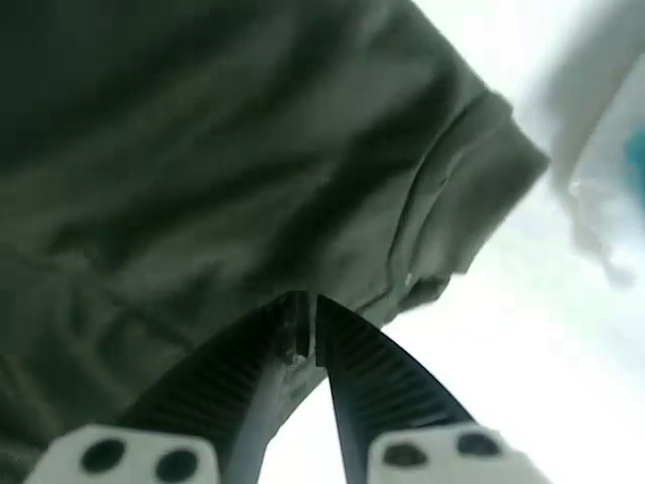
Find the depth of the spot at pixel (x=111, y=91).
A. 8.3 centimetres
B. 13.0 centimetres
B
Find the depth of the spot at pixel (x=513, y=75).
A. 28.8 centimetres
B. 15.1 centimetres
B
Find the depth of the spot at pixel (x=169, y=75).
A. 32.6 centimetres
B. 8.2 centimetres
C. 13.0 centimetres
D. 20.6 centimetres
C
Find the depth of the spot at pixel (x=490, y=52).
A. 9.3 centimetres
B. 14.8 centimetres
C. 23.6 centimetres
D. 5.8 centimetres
B
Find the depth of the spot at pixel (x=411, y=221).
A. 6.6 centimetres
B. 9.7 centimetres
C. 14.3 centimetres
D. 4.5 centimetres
C
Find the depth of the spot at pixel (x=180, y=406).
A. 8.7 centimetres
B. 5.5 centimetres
A
